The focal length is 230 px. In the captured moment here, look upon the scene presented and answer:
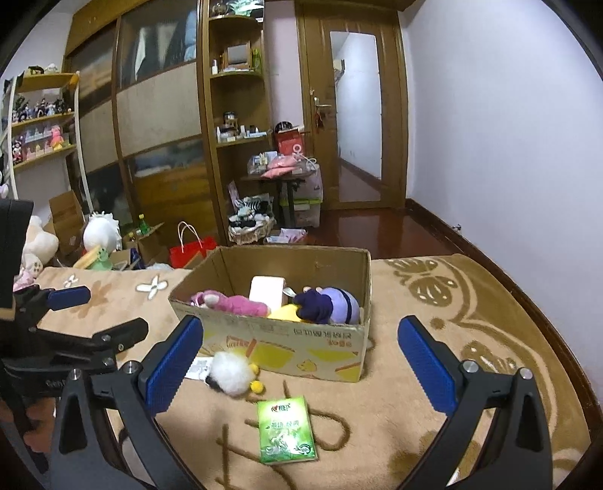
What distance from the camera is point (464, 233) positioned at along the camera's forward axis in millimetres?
1277

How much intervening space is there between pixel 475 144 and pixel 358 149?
40.77 inches

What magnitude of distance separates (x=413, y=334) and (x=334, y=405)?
0.20 meters

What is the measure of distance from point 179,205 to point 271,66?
1.30 metres

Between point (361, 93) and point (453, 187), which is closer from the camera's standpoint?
point (453, 187)

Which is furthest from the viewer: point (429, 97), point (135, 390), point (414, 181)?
point (414, 181)

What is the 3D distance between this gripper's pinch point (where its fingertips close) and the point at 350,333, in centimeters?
9.6

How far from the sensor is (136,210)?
135.9cm

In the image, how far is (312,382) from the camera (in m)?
0.26

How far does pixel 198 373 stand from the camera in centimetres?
27.2

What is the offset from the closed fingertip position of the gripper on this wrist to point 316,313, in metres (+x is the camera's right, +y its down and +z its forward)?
(0.018, 0.041, 0.151)

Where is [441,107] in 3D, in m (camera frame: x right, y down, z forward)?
(1.017, -1.033, 1.213)

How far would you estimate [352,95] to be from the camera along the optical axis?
1601mm

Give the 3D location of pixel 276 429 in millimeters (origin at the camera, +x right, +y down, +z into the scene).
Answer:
(-25, 178, 181)

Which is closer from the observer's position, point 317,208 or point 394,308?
point 394,308

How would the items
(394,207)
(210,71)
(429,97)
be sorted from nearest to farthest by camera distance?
(210,71) → (429,97) → (394,207)

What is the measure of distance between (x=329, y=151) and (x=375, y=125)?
483 mm

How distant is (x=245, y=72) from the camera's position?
3.384 ft

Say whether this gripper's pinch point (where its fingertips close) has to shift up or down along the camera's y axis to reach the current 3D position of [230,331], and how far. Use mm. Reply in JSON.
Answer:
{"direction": "down", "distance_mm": 57}

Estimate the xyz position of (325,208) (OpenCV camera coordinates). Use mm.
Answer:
(215, -376, 2051)

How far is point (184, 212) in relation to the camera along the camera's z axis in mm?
1431

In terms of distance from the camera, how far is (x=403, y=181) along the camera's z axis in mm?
1927

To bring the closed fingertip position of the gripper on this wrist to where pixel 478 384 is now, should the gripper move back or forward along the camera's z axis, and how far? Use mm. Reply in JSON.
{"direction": "back", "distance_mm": 78}

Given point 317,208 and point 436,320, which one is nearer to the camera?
point 436,320

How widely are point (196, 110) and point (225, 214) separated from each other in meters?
0.68

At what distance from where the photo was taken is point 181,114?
1068mm

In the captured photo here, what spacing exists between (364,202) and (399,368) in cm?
195.8
